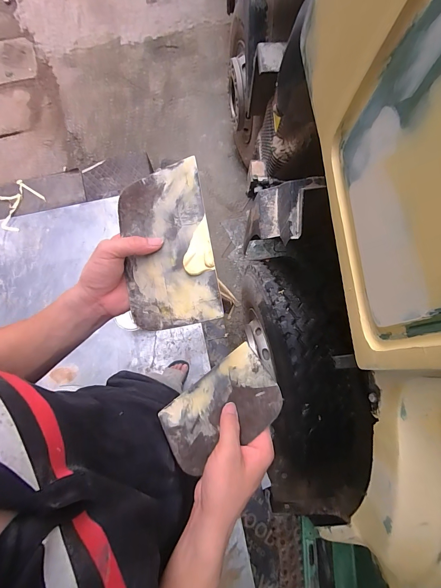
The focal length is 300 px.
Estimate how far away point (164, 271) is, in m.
0.340
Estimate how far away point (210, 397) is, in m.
0.375
